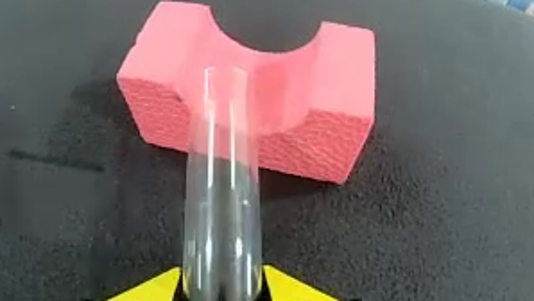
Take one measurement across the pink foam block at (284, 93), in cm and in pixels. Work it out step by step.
True size ≈ 8.0 cm
Opposite edges: (122, 64), (373, 110)
Size in pixels = √((373 - 122)² + (110 - 64)²) = 255 px
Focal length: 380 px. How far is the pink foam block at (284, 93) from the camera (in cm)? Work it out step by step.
Distance = focal length · true size / size in pixels = 380 · 8.0 / 255 = 11.9 cm
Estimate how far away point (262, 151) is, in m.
0.132
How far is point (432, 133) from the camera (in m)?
0.154
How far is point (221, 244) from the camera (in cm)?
9.4
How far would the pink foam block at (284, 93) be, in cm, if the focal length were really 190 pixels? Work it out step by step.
Distance = focal length · true size / size in pixels = 190 · 8.0 / 255 = 6.0 cm
